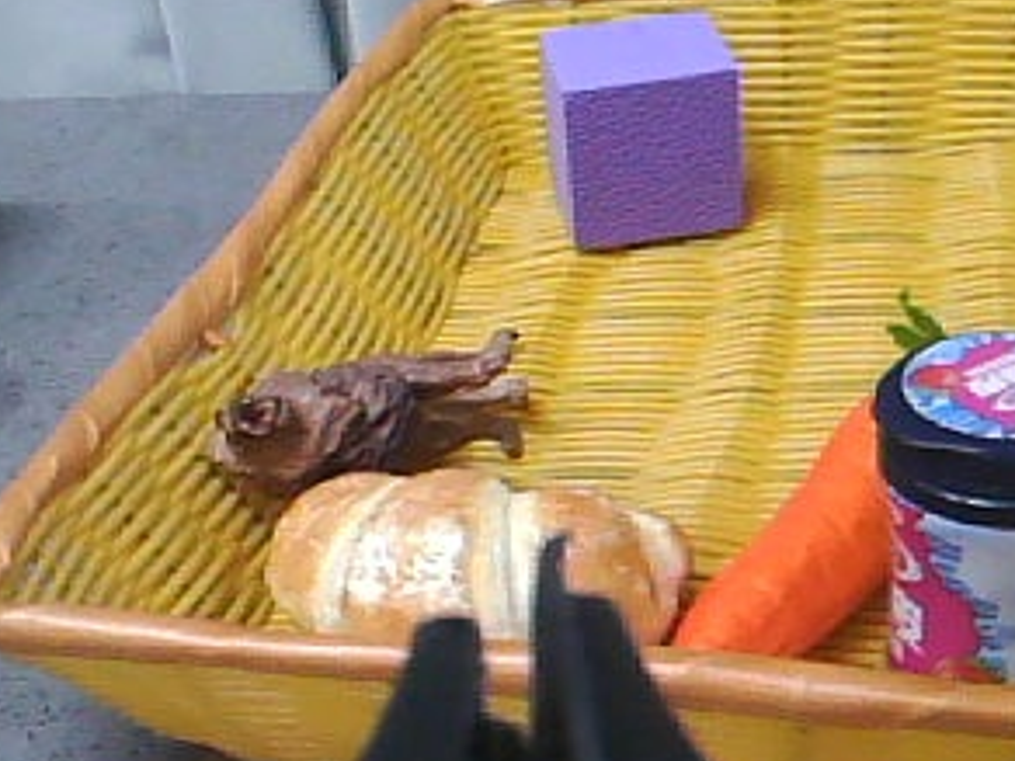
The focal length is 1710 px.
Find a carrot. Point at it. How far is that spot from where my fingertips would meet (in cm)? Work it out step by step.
Where the fingertips would meet: at (533, 741), depth ≈ 11.7 cm
Carrot: at (801, 536), depth ≈ 38.9 cm
Forward = object depth - fingertip depth = 38.9 - 11.7 = 27.2 cm
Right of the fingertips ≈ 6.8 cm
Down from the fingertips ≈ 2.8 cm
Straight-line distance = sqrt(forward^2 + right^2 + down^2) = sqrt(27.2^2 + 6.8^2 + 2.8^2) = 28.2 cm
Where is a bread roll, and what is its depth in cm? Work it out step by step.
Pixel: (464, 550)
Edges: (269, 552), (690, 565)
Span in the image = sqrt((690 - 269)^2 + (565 - 552)^2) = 421 px
Actual span ≈ 9.5 cm
Distance = focal length * actual span / span in the image = 1710 * 9.5 / 421 = 38.6 cm
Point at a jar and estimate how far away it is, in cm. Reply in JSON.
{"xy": [1006, 509], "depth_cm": 32.6}
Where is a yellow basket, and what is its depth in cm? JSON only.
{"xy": [258, 644], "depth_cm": 32.6}
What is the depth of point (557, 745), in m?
0.09
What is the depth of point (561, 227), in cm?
61.1
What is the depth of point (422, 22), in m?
0.64
